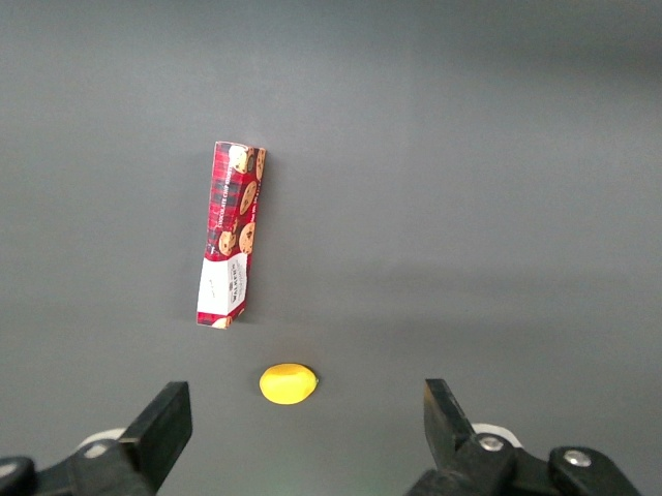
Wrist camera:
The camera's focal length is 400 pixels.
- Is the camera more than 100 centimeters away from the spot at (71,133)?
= no
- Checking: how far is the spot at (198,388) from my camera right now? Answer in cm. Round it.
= 63
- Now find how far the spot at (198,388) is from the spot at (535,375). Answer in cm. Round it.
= 53
